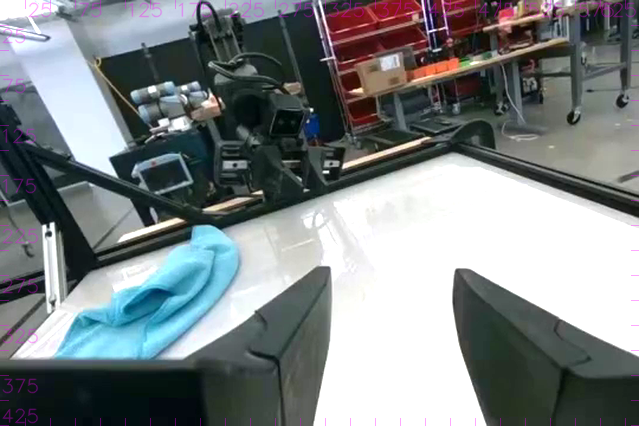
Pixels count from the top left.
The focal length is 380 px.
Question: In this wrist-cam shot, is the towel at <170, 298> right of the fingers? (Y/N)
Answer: N

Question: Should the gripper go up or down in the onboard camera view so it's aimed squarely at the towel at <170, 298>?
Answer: down

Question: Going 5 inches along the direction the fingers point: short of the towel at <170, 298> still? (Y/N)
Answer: Y

